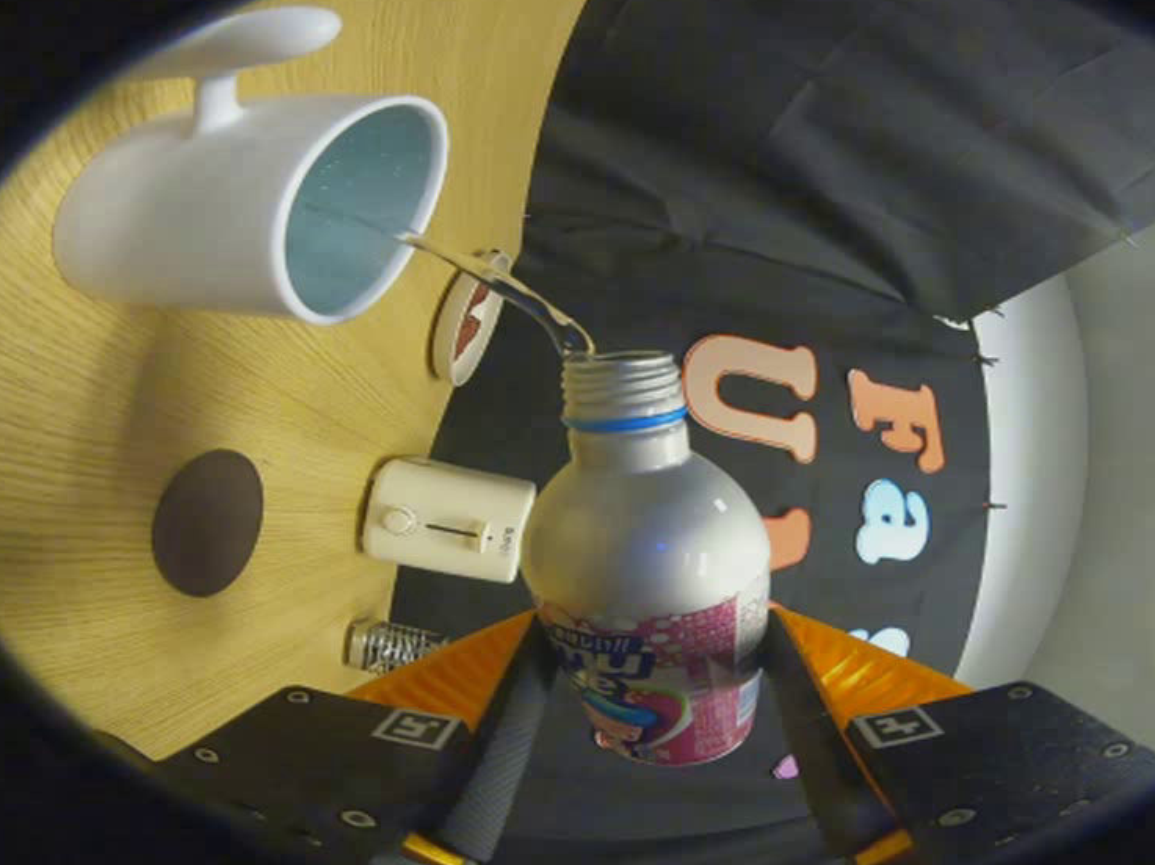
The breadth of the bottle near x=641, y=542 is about 5.9 cm.
